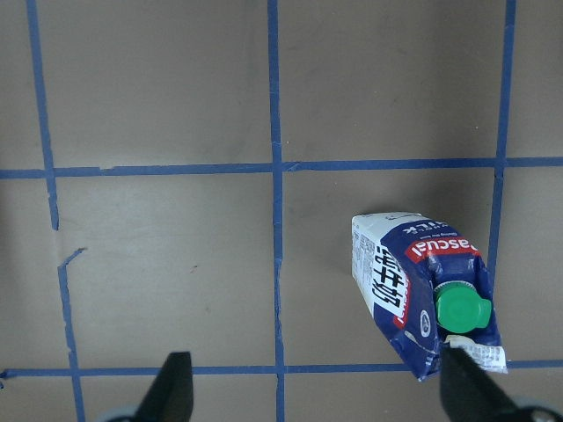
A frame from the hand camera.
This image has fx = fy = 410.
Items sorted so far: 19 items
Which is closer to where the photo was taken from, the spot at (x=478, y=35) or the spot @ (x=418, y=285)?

The spot @ (x=418, y=285)

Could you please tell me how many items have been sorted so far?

So far, 19 items have been sorted.

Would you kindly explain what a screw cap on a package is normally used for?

It is normally used to close the package and keep its contents from spilling.

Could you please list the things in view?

A crumpled package, blue lines, a grey surface and dark gripper tips.

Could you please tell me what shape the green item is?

The green item is round.

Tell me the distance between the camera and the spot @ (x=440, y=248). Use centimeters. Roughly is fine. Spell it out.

Twenty-eight centimetres

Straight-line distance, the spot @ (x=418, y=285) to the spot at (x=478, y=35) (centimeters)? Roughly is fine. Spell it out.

Twenty-eight centimetres

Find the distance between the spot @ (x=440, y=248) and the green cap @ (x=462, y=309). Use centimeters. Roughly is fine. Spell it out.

Four centimetres

